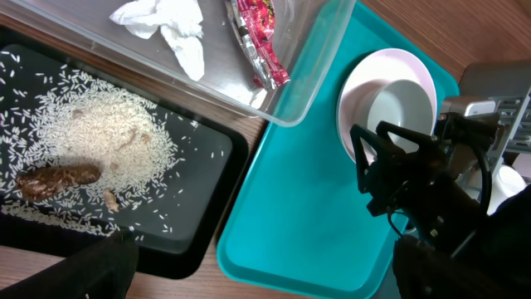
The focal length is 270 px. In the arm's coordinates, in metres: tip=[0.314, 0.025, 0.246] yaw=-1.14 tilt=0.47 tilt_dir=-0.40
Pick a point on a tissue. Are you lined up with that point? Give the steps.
Tissue: pixel (174, 16)
Where the gripper would land: (193, 149)
Gap right in the picture ≈ -0.019 m
Gap up in the picture ≈ 0.136 m
Picture right, in the arm's axes = (cos(yaw), sin(yaw)) = (cos(-1.14), sin(-1.14)) = (0.418, -0.909)
Picture up, in the arm's axes = (-sin(yaw), cos(yaw)) = (0.909, 0.418)
Move = gap right × picture right + gap up × picture up = -0.019 × (0.418, -0.909) + 0.136 × (0.909, 0.418) = (0.116, 0.074) m
Target = tip + move = (0.314, 0.025) + (0.116, 0.074) = (0.430, 0.099) m
Length of the move = √(0.116² + 0.074²) = 0.138 m
Lined up (within 0.02 m)? 0.138 ≥ 0.02, so no
